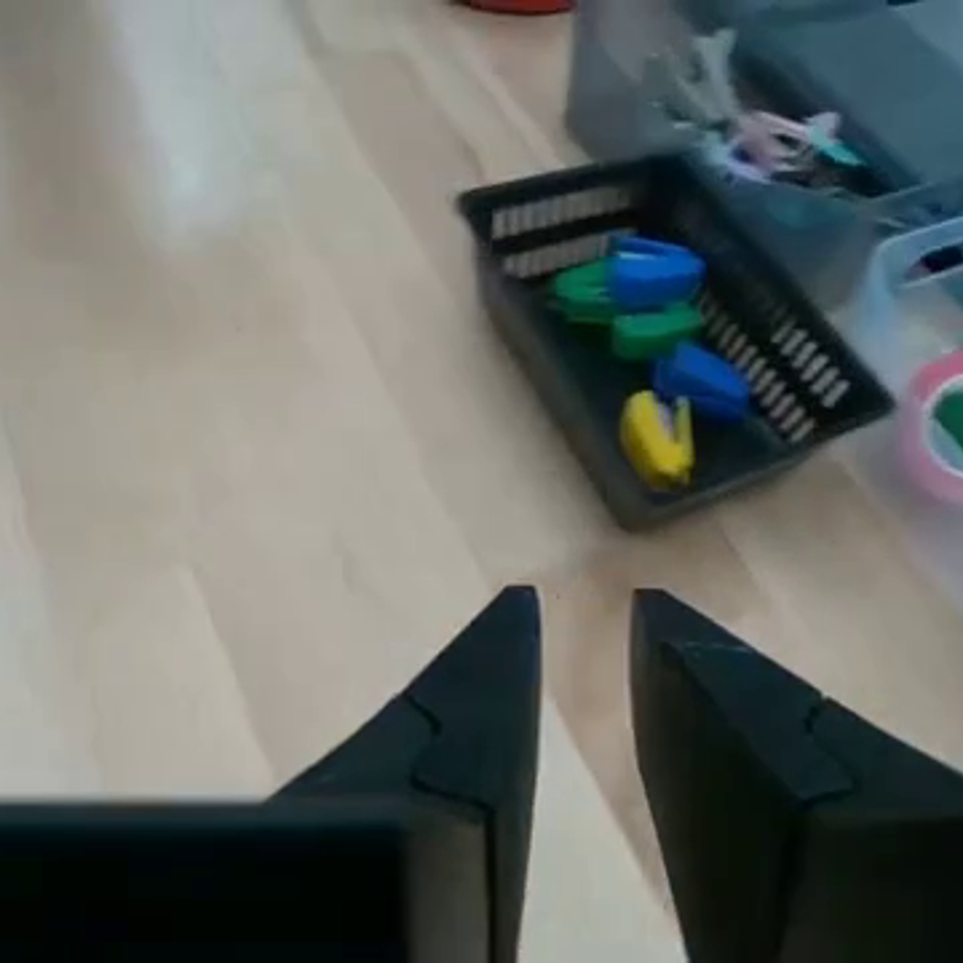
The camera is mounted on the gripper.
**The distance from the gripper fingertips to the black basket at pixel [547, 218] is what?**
29.1 cm from the fingertips.

